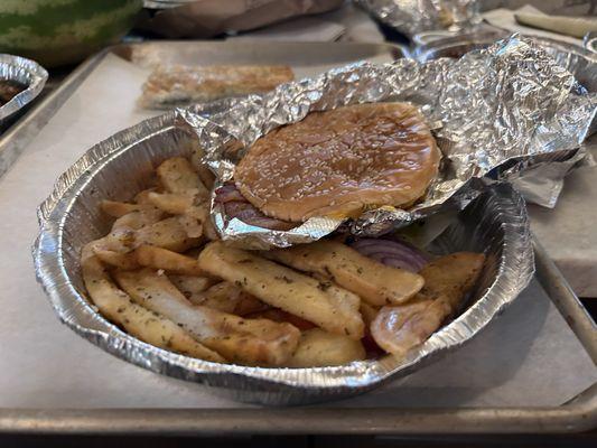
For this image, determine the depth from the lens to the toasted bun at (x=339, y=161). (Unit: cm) about 45.9 cm
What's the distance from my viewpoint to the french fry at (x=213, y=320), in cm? about 38.8 cm
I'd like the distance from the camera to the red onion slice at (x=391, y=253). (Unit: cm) about 43.2 cm
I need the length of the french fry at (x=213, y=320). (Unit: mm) about 84 mm
